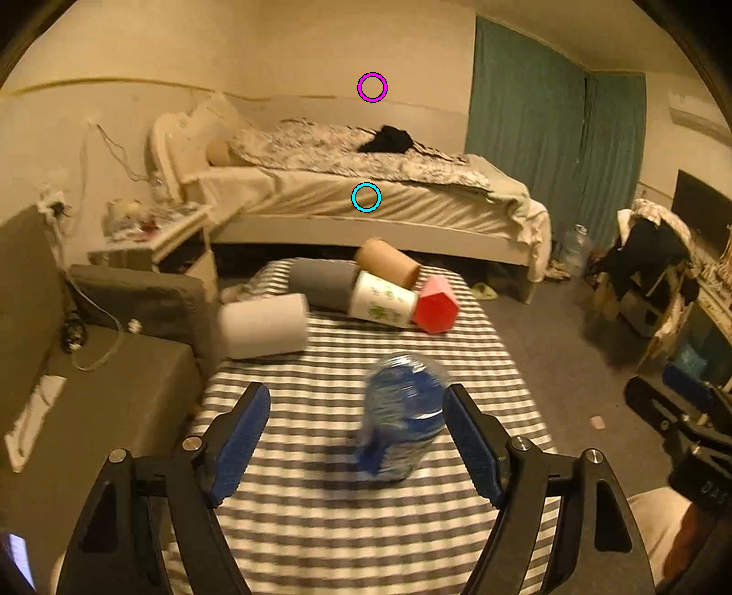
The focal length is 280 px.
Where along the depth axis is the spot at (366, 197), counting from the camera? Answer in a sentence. It's roughly 119.7 cm from the lens.
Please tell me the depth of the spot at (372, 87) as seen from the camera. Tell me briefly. Estimated at 199.0 cm.
